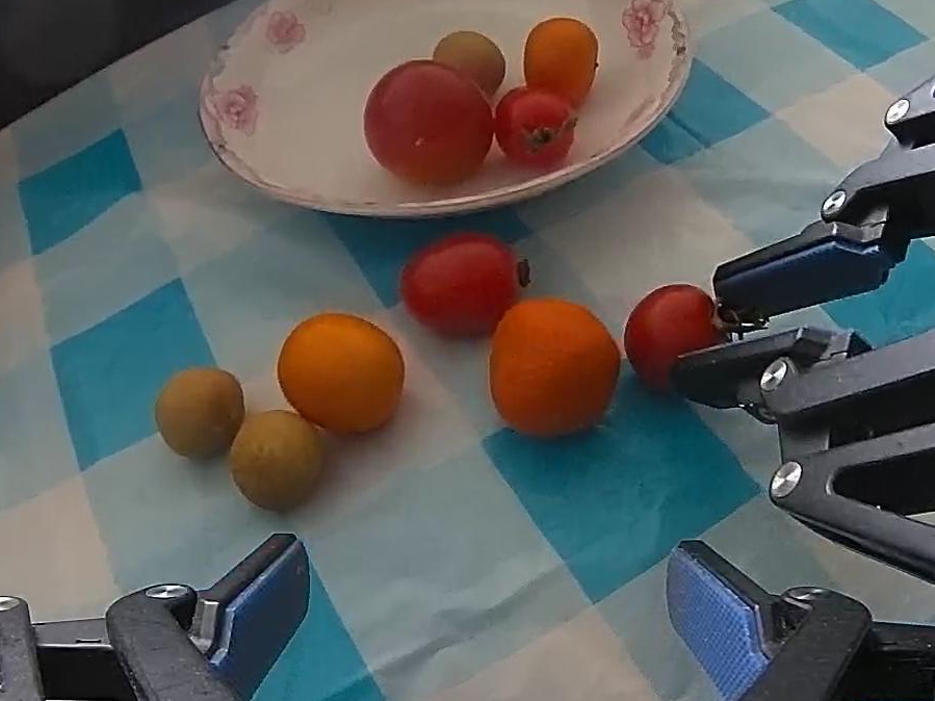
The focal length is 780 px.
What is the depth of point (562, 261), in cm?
25.1
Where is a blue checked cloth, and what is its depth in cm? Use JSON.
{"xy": [486, 623], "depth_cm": 18.9}
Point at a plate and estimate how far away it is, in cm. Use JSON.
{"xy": [284, 92], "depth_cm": 29.5}
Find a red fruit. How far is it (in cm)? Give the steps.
Pixel: (429, 125)
Edge pixels: (364, 122), (493, 122)
Size in pixels = 493 - 364 = 129 px
Actual size ~ 4.2 cm
Distance = focal length * actual size / size in pixels = 780 * 4.2 / 129 = 25.4 cm
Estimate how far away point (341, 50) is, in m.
0.311
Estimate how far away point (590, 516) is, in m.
0.203
